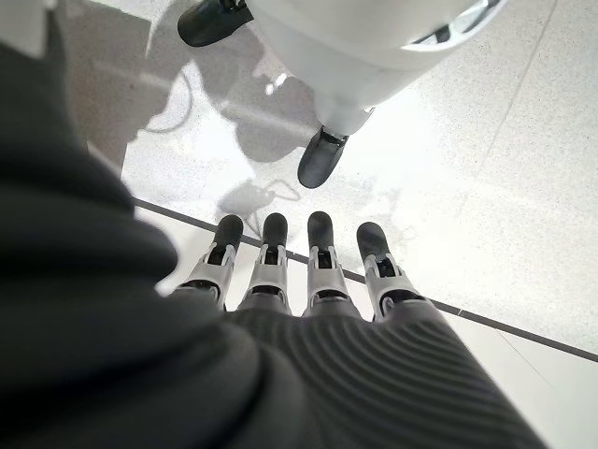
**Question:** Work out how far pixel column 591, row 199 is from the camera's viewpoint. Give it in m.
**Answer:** Roughly 0.536 meters

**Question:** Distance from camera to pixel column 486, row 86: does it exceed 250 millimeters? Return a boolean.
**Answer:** True

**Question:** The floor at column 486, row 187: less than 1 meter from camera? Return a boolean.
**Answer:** True

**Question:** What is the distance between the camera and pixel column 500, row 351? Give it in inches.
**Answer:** Roughly 16.7 inches

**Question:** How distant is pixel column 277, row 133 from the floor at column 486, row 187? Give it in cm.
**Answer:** Roughly 42.8 centimeters

